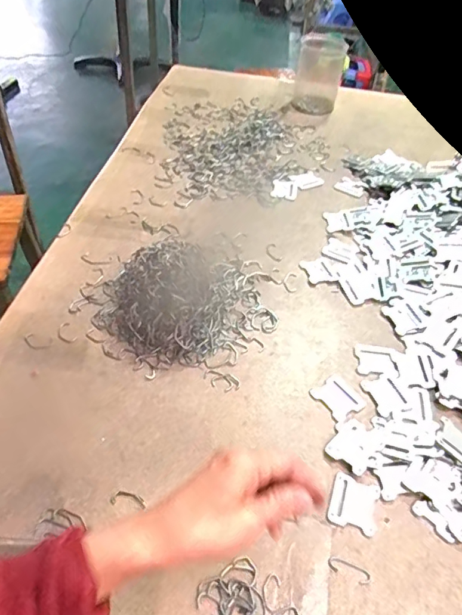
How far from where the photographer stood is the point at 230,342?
591 millimetres

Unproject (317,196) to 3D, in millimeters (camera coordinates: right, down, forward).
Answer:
(152, -194, 837)

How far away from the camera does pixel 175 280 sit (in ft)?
1.872

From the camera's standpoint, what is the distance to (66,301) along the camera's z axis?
622mm

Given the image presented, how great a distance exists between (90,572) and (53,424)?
0.252 metres

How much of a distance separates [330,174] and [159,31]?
6.588 feet

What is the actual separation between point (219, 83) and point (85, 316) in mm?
768

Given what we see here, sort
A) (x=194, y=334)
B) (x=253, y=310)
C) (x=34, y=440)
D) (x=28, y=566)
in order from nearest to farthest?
1. (x=28, y=566)
2. (x=34, y=440)
3. (x=194, y=334)
4. (x=253, y=310)

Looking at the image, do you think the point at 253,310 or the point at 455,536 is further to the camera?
the point at 253,310

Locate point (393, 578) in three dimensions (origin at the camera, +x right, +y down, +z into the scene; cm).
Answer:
(14.3, 23.9, 42.1)

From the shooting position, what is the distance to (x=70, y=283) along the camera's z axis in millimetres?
643

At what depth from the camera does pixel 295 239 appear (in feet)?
2.448

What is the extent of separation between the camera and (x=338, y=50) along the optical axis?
3.441 feet

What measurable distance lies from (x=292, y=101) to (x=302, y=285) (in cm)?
62.2

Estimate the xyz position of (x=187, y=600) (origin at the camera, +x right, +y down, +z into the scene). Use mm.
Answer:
(-36, 245, 399)

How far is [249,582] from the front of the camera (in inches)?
16.09

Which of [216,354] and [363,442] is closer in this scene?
[363,442]

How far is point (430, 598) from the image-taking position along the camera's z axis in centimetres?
41.1

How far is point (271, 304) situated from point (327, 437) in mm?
201

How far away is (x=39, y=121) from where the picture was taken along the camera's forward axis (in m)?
2.619

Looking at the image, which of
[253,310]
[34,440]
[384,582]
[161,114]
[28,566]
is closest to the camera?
[28,566]

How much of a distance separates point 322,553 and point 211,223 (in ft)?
1.636

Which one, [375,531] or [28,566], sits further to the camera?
[375,531]
